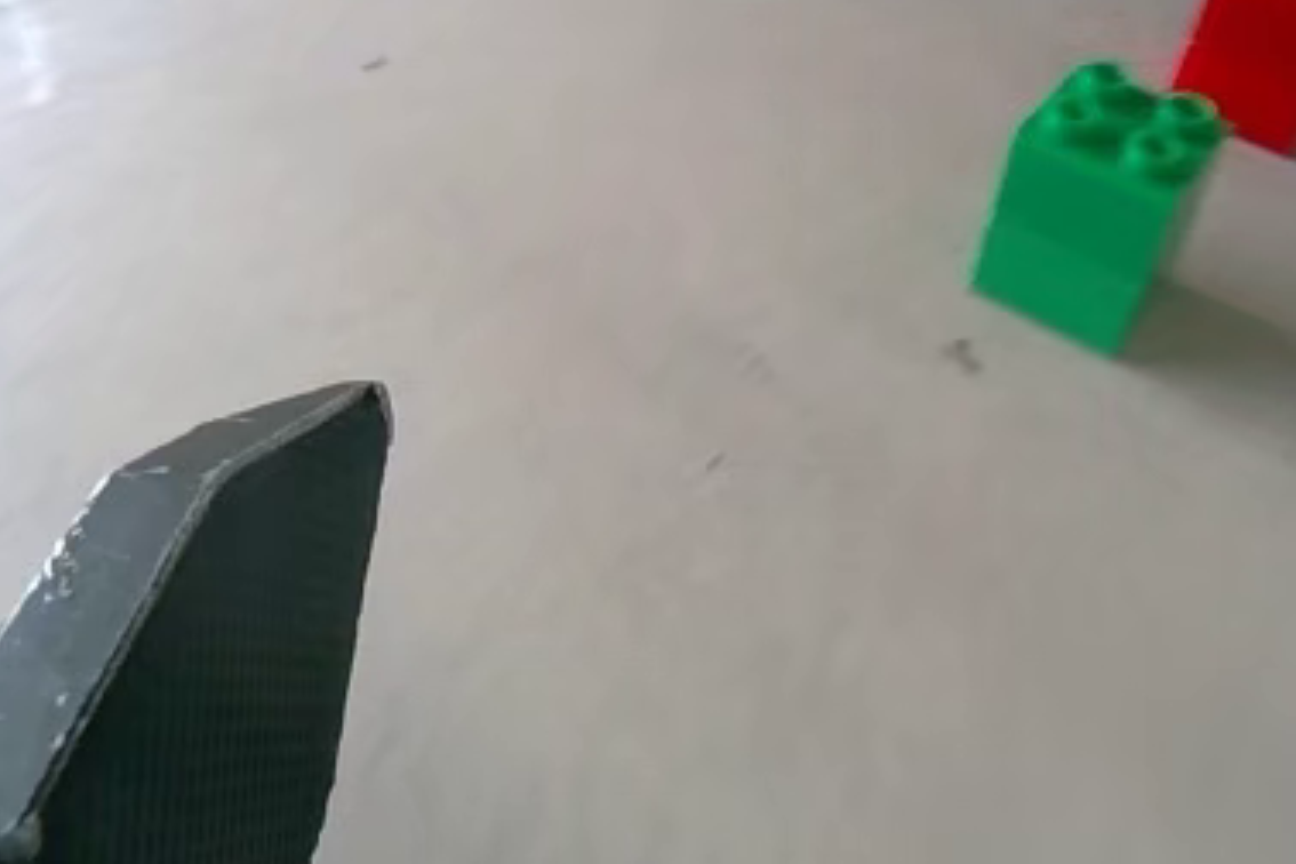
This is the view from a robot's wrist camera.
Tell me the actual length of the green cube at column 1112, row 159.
45 millimetres.

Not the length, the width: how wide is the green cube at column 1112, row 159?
31 millimetres.

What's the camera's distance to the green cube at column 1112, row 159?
233 millimetres.

